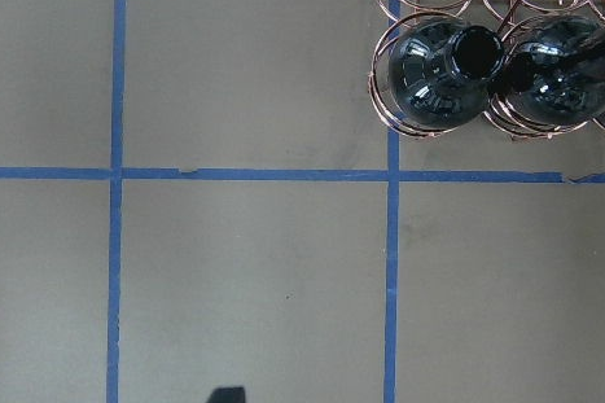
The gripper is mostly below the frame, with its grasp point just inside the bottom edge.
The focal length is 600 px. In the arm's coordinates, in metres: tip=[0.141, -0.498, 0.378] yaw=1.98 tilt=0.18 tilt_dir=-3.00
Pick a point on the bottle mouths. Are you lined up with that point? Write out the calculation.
Bottle mouths: pixel (477, 56)
Where the gripper would land: (377, 265)
Error right in the picture ≈ 0.041 m
Error up in the picture ≈ 0.120 m
Picture right, in the arm's axes = (cos(yaw), sin(yaw)) = (cos(1.98), sin(1.98)) = (-0.398, 0.917)
Picture up, in the arm's axes = (-sin(yaw), cos(yaw)) = (-0.917, -0.398)
Move = error right × picture right + error up × picture up = 0.041 × (-0.398, 0.917) + 0.120 × (-0.917, -0.398) = (-0.126, -0.010) m
Goal = tip + move = (0.141, -0.498) + (-0.126, -0.010) = (0.015, -0.508) m
Distance to move = √((-0.126)² + (-0.010)²) = 0.126 m
Lined up (within 0.02 m)? 0.126 ≥ 0.02, so no
